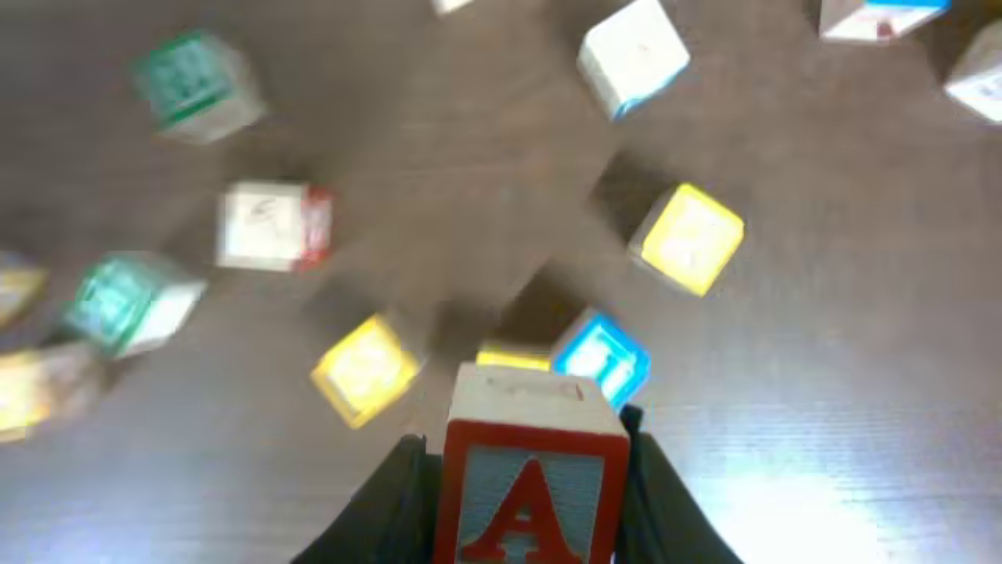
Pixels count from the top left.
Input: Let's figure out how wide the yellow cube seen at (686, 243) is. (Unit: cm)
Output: 3
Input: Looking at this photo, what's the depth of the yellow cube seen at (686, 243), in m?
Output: 0.20
